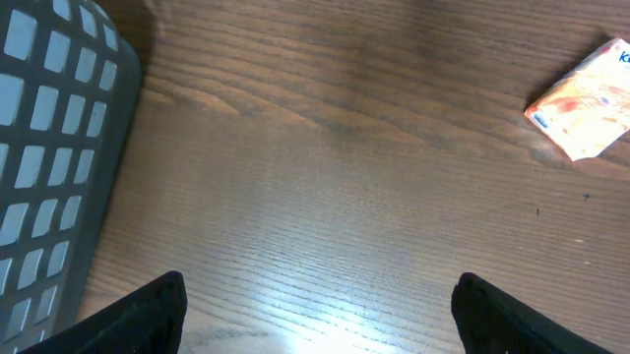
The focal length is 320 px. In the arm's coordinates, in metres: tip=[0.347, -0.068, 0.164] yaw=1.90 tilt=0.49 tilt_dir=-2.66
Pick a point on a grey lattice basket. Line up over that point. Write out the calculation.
Grey lattice basket: pixel (69, 62)
Where the gripper would land: (333, 223)
Error right in the image ≈ -0.163 m
Error up in the image ≈ 0.108 m
Image right, in the arm's axes = (cos(yaw), sin(yaw)) = (cos(1.90), sin(1.90)) = (-0.323, 0.946)
Image up, in the arm's axes = (-sin(yaw), cos(yaw)) = (-0.946, -0.323)
Move = error right * image right + error up * image up = -0.163 * (-0.323, 0.946) + 0.108 * (-0.946, -0.323) = (-0.050, -0.189) m
Goal = tip + move = (0.347, -0.068) + (-0.050, -0.189) = (0.297, -0.257) m
Distance to move = sqrt((-0.050)^2 + (-0.189)^2) = 0.196 m
Lined up already (within 0.02 m)? 0.196 >= 0.02, so no
